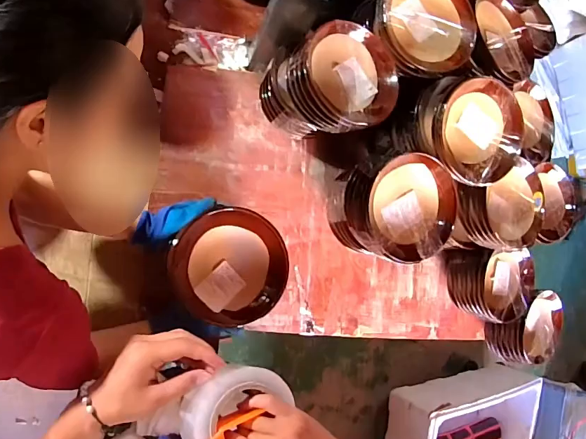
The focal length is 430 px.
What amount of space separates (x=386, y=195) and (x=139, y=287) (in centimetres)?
45.5

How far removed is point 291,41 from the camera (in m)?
0.73

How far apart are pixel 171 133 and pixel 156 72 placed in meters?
0.15

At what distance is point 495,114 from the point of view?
631 mm

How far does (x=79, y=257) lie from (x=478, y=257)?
80.4 cm

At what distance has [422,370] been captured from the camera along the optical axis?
1.75 metres

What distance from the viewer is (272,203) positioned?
83.5cm

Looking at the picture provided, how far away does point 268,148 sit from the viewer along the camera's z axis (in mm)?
842

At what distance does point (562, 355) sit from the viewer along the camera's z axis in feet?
7.02

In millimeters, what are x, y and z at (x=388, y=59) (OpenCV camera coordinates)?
(162, -251, 649)

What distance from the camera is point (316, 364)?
163.4 cm

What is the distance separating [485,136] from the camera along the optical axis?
0.65 meters

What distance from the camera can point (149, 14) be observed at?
0.82 metres

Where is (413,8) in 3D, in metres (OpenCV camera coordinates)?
(0.210, -0.331, 0.615)

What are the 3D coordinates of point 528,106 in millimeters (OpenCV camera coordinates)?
(481, -220, 745)

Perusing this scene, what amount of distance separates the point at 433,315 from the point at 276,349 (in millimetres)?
763
